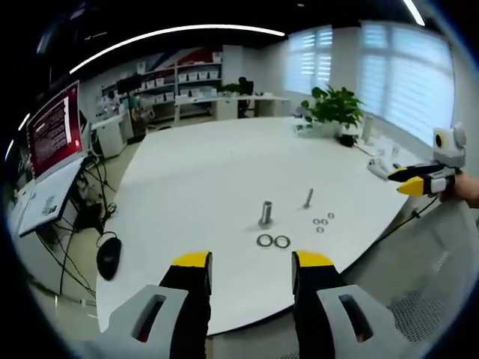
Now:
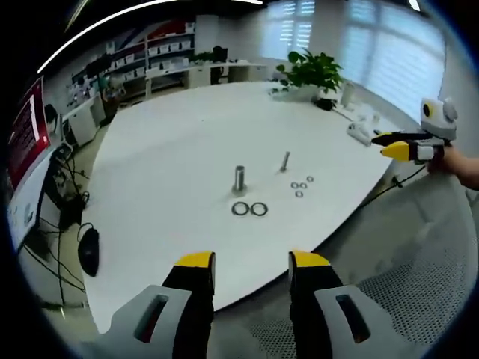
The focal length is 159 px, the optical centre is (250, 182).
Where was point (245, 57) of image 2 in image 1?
[269, 91]
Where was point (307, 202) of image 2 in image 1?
[327, 237]
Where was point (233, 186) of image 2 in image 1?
[260, 220]
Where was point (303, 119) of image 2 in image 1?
[326, 156]
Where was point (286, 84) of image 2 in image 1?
[310, 121]
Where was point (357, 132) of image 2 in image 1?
[377, 167]
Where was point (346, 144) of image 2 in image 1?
[366, 180]
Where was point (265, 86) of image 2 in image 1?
[290, 122]
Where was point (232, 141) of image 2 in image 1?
[259, 176]
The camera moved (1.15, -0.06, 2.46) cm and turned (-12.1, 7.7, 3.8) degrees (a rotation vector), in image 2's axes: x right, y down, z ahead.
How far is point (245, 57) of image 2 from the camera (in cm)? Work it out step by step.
In image 1: (269, 91)
Lens distortion: too large to triangulate
Depth ≈ 363.3 cm
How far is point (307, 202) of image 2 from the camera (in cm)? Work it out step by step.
In image 1: (327, 237)
Lens distortion: too large to triangulate
Depth ≈ 33.5 cm
